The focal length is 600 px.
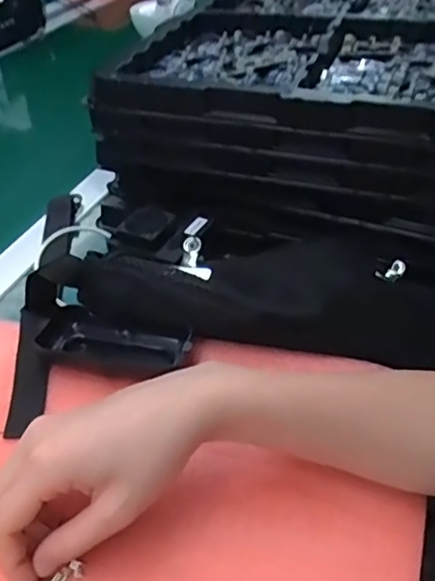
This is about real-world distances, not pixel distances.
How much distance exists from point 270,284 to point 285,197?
0.330 ft

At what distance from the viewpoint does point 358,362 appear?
0.43 m

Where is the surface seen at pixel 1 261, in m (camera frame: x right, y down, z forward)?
(-0.227, -0.030, 0.630)

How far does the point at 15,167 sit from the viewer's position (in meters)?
1.33

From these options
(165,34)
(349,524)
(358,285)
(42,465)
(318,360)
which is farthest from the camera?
(165,34)

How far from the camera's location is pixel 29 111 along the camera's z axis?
4.188 ft

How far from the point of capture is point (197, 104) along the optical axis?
1.699 ft

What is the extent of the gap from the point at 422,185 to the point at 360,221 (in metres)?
0.06

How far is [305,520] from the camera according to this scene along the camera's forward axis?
1.107 ft

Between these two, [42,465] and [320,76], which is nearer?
[42,465]

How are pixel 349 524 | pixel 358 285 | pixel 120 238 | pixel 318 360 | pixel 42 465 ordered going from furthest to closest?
pixel 120 238 > pixel 358 285 > pixel 318 360 > pixel 349 524 > pixel 42 465

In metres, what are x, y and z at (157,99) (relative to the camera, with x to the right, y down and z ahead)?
(-0.051, -0.163, 0.526)

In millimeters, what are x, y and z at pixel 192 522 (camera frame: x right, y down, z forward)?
(-14, 134, 338)

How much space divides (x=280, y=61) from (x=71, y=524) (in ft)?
1.60

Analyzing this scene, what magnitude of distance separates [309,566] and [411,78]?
1.439 ft

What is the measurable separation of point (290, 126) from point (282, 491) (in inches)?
11.48

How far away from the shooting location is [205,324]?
0.44 metres

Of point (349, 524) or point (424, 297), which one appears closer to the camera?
point (349, 524)

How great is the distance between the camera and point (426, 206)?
19.38 inches

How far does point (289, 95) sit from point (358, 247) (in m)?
0.14

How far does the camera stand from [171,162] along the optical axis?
1.816 ft

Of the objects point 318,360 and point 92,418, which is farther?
point 318,360

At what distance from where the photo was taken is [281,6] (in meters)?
0.81
